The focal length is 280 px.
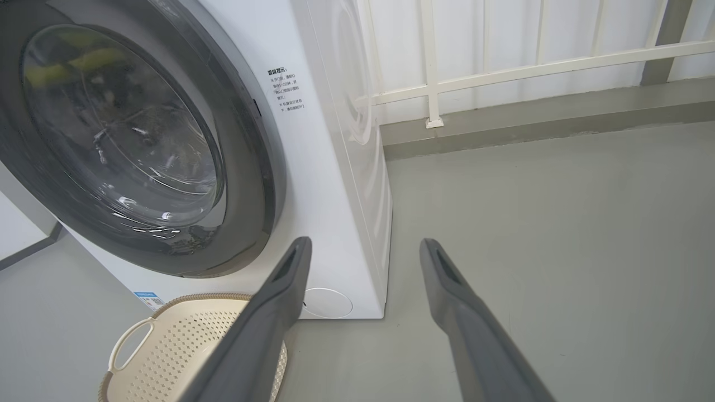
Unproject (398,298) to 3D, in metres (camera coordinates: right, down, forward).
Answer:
(0.085, 0.209, 0.574)

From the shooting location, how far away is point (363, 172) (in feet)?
1.582

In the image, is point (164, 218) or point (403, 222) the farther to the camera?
point (403, 222)

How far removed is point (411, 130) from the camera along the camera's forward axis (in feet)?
3.609

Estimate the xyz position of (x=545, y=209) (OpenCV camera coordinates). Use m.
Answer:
(0.486, 0.023, 0.697)

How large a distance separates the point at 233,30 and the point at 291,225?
0.260 metres

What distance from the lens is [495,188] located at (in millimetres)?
821

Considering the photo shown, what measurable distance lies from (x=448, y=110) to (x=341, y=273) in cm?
95.1

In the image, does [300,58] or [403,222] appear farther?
[403,222]

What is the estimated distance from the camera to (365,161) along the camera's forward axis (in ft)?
1.641

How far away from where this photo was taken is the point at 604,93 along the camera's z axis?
102.2cm

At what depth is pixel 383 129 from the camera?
3.778 ft

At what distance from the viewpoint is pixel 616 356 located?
0.390 metres

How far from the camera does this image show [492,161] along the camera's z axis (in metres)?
0.954

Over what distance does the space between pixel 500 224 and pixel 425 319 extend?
1.088ft

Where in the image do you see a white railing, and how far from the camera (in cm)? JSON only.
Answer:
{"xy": [503, 75], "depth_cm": 97.5}

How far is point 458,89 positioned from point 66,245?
6.074ft

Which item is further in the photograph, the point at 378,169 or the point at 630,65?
the point at 630,65
